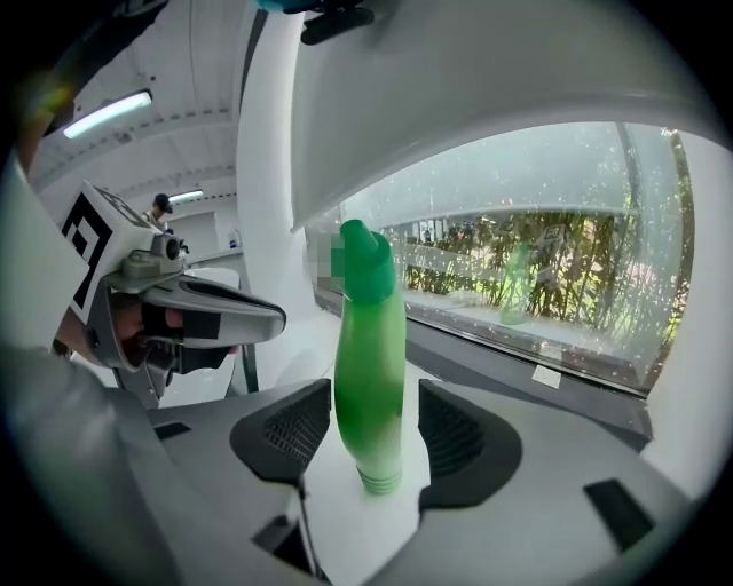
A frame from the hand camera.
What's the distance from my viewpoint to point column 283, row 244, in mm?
558 mm

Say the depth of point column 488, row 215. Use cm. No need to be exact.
29 cm

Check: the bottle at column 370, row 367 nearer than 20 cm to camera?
Yes

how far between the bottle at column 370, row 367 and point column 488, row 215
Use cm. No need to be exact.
36 cm

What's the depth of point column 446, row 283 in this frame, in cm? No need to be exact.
41 cm

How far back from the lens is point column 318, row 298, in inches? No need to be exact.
28 in

